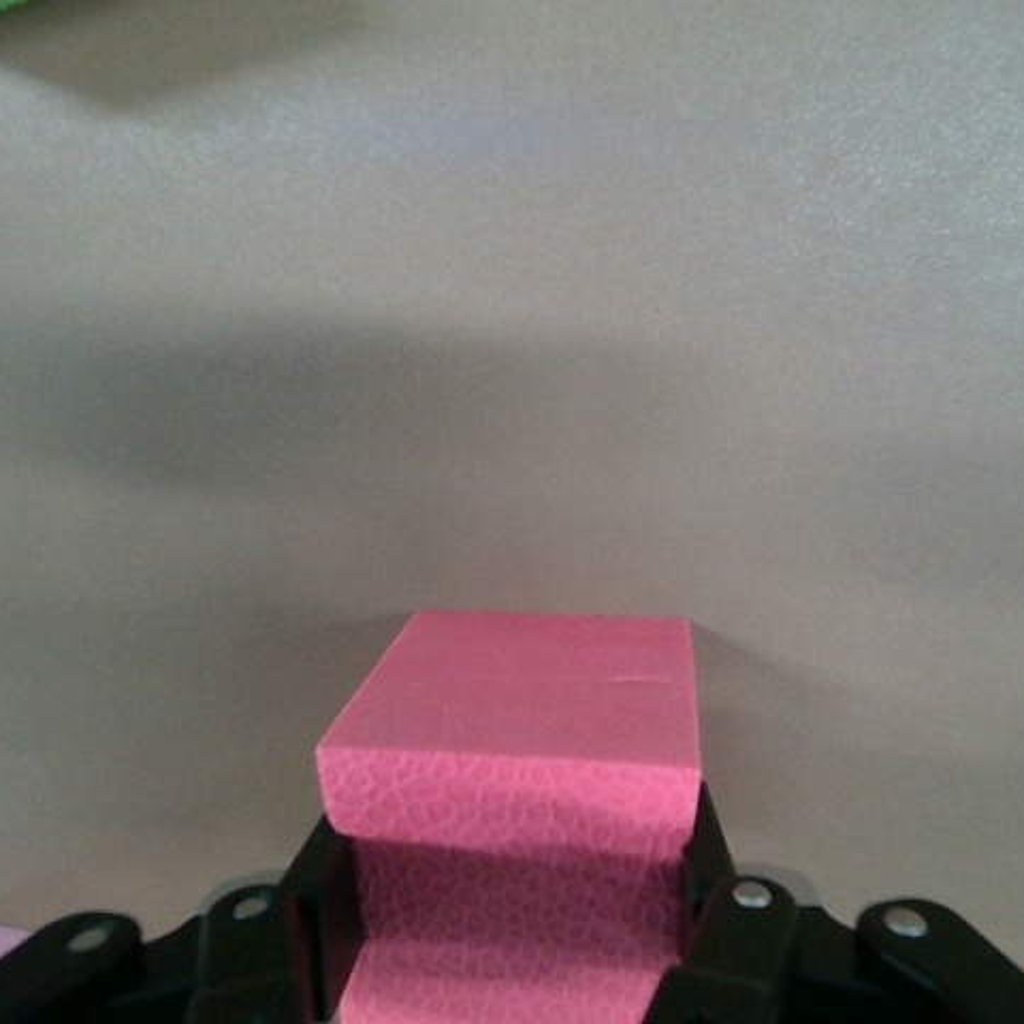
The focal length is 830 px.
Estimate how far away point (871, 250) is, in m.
0.16
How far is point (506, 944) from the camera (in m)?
0.14
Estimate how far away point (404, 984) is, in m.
0.14
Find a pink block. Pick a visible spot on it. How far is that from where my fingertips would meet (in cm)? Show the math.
Where the fingertips would meet: at (524, 816), depth ≈ 16.4 cm
Pink block: at (510, 769), depth ≈ 12.8 cm
Forward = object depth - fingertip depth = 12.8 - 16.4 = -3.6 cm
Right of the fingertips ≈ 0.0 cm
Down from the fingertips ≈ -2.0 cm
Straight-line distance = √(forward² + right² + down²) = √((-3.6)² + 0.0² + (-2.0)²) = 4.1 cm
